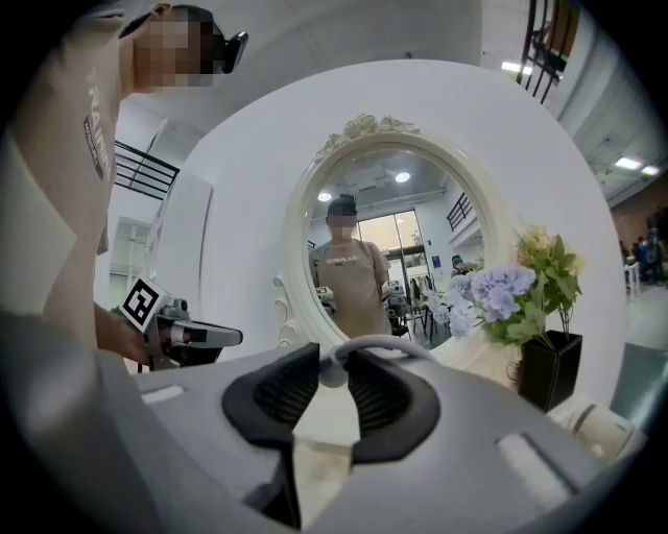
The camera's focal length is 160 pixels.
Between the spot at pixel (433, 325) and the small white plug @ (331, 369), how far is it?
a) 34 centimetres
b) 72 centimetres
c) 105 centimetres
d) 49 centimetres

a

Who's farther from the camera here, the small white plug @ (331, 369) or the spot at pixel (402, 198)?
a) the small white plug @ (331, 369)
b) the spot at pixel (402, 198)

b

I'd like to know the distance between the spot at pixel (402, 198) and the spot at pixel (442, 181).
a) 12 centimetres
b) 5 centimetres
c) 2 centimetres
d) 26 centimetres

a

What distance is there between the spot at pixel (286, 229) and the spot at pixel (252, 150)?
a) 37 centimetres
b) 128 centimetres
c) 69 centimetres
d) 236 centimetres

c

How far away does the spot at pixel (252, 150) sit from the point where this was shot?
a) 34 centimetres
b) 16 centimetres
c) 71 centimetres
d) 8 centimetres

c

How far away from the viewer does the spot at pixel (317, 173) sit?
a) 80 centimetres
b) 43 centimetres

b

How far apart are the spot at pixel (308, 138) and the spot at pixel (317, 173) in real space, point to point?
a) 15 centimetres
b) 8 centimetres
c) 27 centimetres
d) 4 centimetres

c

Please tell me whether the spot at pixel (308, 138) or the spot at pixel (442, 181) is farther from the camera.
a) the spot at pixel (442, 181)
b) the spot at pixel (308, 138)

b

